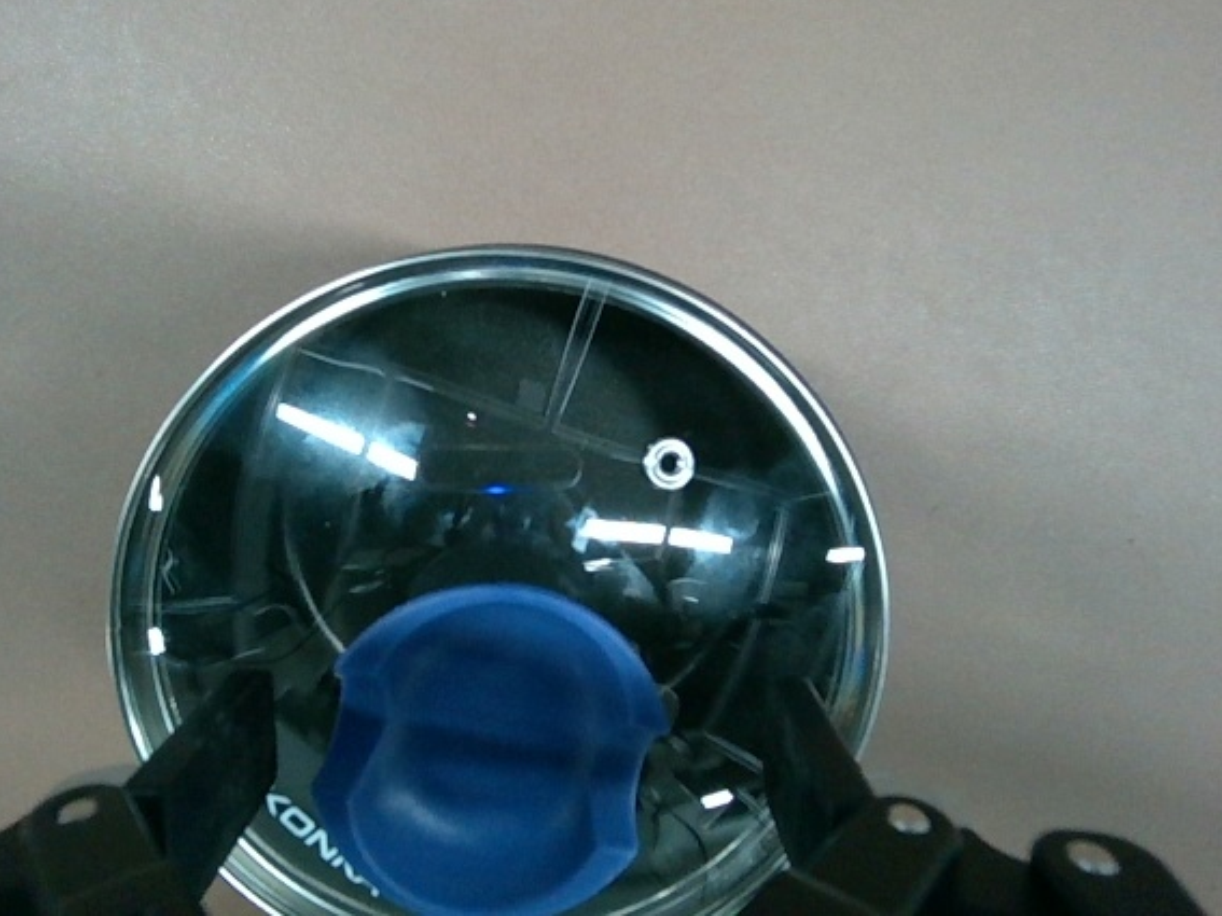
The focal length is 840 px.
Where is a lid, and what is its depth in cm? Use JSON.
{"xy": [539, 419], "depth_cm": 21.4}
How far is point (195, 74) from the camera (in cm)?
24.7
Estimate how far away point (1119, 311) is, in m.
0.265
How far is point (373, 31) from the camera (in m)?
0.247
